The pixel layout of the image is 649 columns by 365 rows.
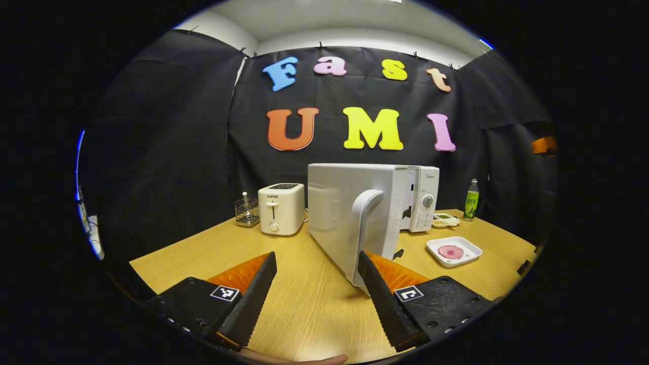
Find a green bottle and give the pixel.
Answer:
[471, 199]

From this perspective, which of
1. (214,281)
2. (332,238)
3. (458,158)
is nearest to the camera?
(214,281)

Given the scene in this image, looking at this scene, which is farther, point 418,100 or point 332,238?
point 418,100

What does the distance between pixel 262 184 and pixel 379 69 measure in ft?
3.703

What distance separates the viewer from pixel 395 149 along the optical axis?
0.814m

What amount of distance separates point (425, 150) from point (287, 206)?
2.627 ft

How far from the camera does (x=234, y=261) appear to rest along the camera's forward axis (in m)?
0.294

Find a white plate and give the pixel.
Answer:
(464, 256)

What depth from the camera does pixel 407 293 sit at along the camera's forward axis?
6.2cm

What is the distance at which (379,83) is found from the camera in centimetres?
77.4

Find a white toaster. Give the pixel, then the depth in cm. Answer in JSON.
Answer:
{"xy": [281, 208], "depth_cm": 44.8}

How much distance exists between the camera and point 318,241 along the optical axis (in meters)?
0.379

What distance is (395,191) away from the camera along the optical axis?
0.161 meters

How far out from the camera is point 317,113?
2.732 feet

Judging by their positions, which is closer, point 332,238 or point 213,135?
point 332,238

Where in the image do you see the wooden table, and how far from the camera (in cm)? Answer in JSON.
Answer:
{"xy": [304, 304], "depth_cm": 18.9}

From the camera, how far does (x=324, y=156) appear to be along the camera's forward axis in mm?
845

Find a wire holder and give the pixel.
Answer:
[246,212]

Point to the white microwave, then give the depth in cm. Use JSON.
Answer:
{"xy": [423, 195], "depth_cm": 40.5}

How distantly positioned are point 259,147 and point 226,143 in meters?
0.221

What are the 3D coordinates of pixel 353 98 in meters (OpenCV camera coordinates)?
(0.186, -0.577, 0.808)

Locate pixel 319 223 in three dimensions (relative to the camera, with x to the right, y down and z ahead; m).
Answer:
(-0.005, 0.101, 0.367)

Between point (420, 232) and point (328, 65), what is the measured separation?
116.0 centimetres
